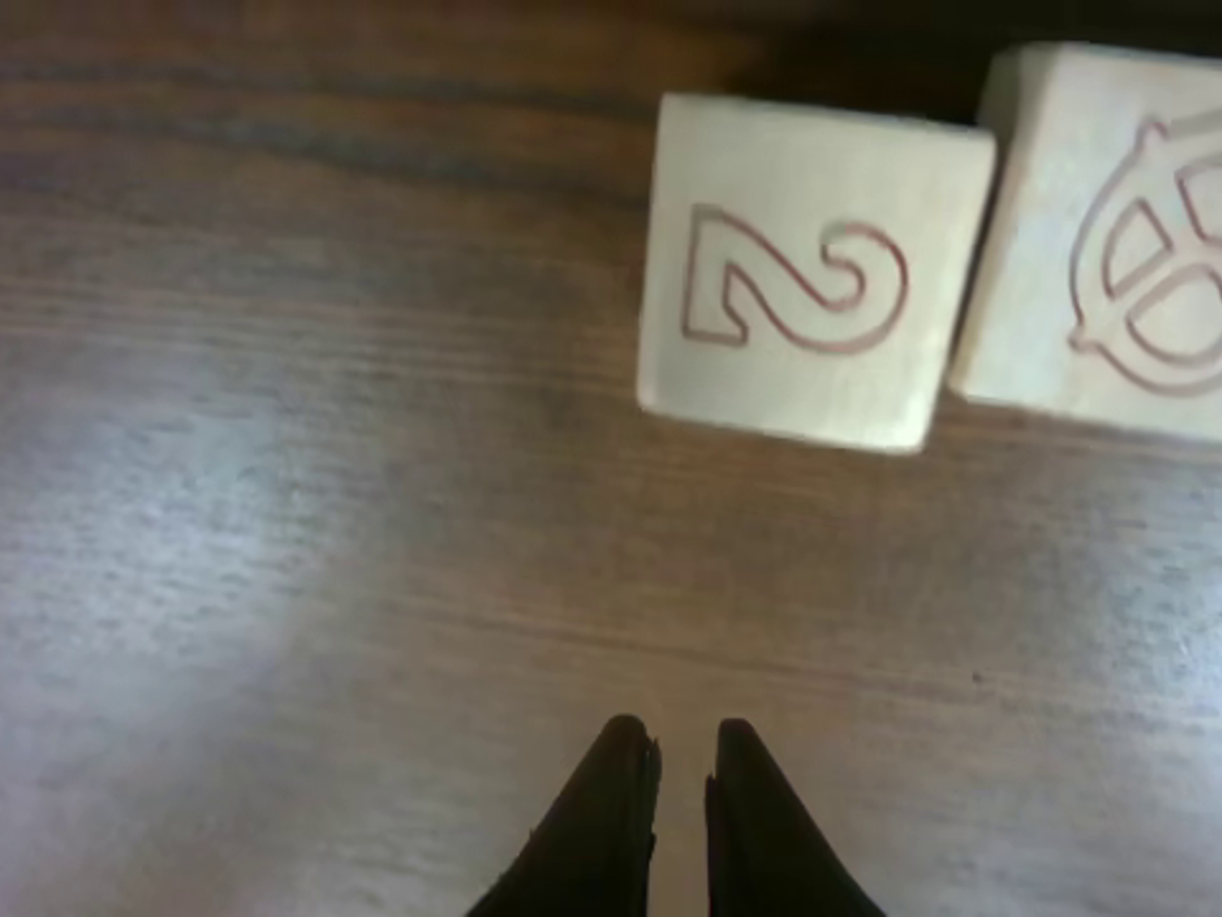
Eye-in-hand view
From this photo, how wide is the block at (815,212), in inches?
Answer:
1.1 inches
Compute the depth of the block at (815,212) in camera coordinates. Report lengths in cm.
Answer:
7.4 centimetres
